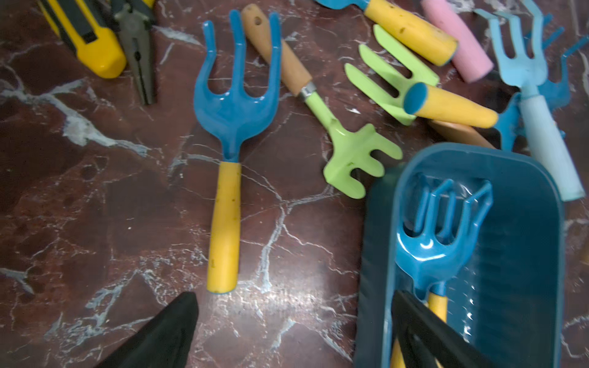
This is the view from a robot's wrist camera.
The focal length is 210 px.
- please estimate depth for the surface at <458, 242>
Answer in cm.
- 20.0 centimeters
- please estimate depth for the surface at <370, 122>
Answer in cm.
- 22.1 centimeters
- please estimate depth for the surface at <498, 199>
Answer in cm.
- 21.3 centimeters
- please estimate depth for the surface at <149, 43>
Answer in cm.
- 17.6 centimeters
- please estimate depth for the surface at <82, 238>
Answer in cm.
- 17.2 centimeters
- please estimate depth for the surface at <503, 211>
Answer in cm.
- 21.2 centimeters
